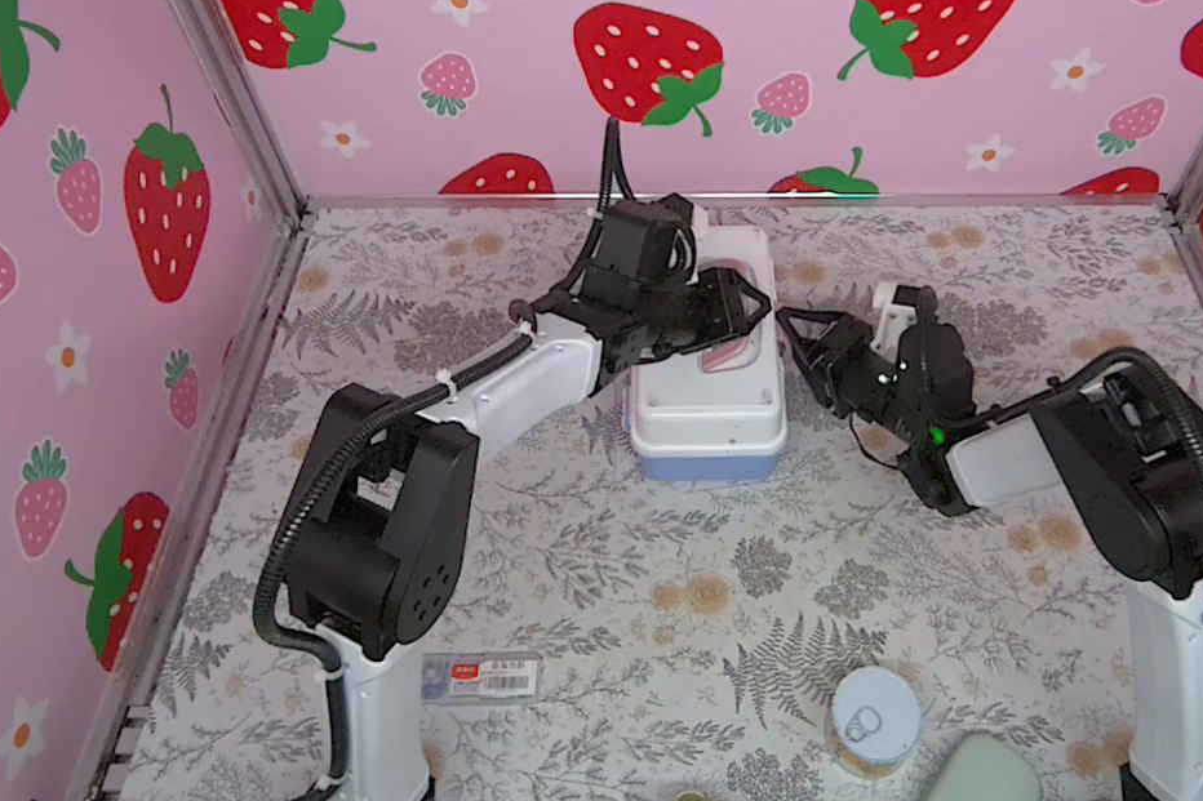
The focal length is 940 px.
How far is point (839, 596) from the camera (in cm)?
90.6
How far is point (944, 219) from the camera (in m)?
1.232
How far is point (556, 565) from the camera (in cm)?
92.2
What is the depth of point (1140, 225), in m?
1.226
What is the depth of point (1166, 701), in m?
0.626
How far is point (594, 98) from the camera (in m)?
1.161
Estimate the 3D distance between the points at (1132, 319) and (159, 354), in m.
1.103
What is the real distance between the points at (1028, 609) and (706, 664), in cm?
31.2
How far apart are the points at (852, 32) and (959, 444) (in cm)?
52.4
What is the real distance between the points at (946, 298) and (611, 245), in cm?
53.4
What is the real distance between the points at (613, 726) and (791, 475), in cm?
30.2
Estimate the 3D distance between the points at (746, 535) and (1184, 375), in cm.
53.9
